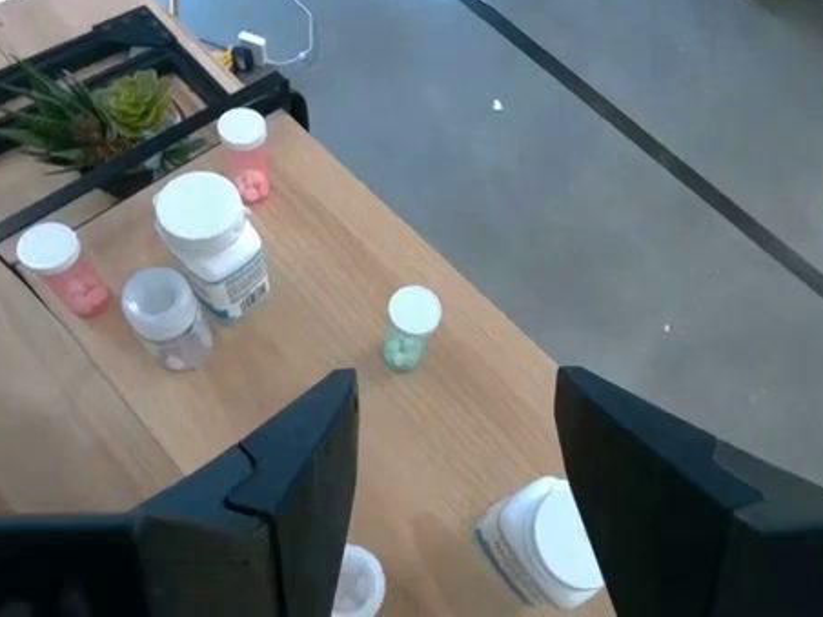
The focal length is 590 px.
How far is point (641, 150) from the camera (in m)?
1.815
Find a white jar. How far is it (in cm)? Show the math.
Position in the image: (206, 232)
Endpoints: (180, 265), (248, 222)
Size in pixels = √((248 - 180)² + (265 - 222)²) = 80 px
Physical size ≈ 3.9 cm
Distance from the camera = focal length × physical size / size in pixels = 590 × 3.9 / 80 = 28.8 cm
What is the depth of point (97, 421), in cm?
44.6
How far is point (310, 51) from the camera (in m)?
1.822
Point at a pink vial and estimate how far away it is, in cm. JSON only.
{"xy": [53, 255], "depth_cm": 28.1}
